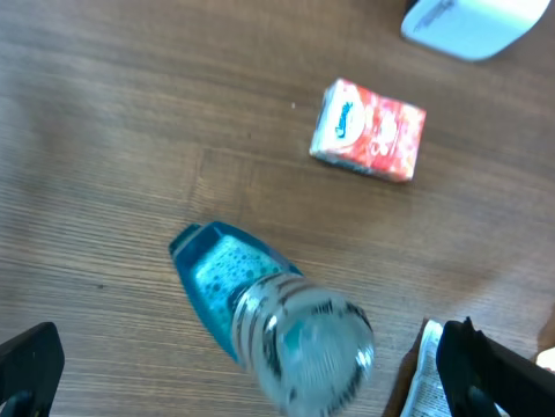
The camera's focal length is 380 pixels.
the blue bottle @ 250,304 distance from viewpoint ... 11.0 cm
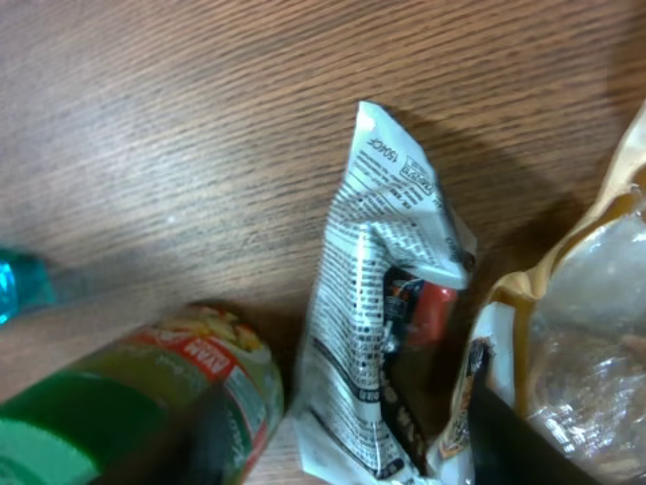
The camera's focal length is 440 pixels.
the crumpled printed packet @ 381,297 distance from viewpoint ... 11.8 cm
